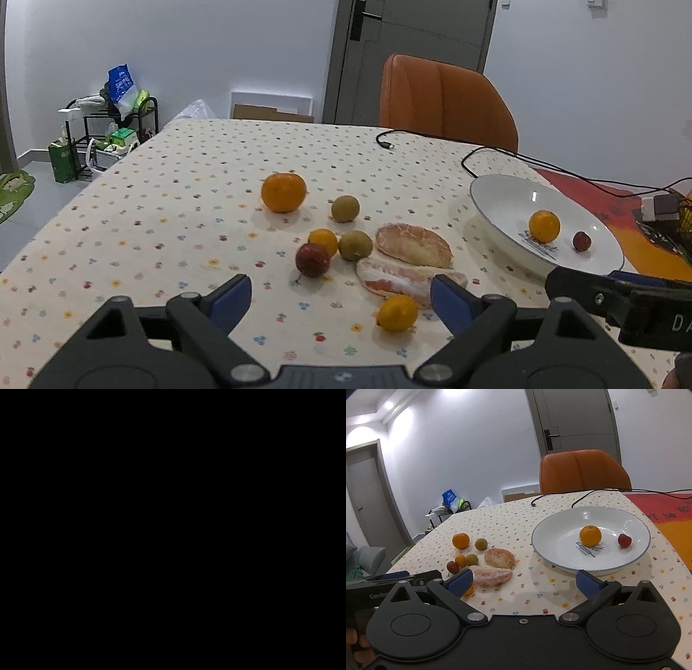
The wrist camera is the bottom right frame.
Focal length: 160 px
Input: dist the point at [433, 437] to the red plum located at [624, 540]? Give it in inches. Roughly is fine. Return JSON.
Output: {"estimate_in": 92}
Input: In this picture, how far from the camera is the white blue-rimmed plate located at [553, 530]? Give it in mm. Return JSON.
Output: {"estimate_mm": 320}
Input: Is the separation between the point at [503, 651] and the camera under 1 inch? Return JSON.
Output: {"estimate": false}
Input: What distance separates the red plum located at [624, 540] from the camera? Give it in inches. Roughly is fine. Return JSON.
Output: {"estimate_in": 9}
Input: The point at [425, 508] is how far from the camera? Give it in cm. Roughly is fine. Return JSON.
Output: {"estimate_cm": 220}
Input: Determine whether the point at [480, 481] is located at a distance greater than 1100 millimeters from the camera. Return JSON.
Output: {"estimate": true}
